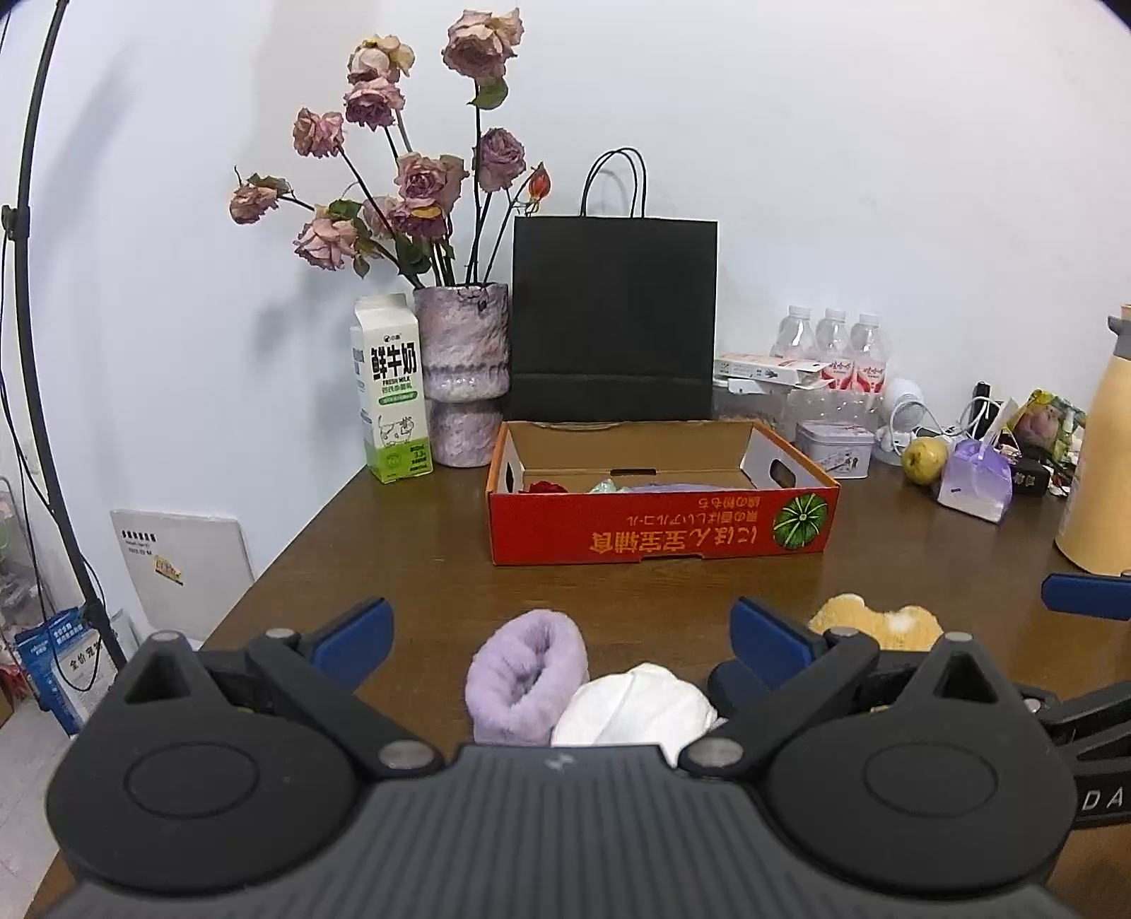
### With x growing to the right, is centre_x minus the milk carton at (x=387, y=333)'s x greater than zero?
yes

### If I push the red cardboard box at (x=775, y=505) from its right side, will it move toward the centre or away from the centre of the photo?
toward the centre

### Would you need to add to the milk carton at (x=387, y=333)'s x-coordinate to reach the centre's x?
yes

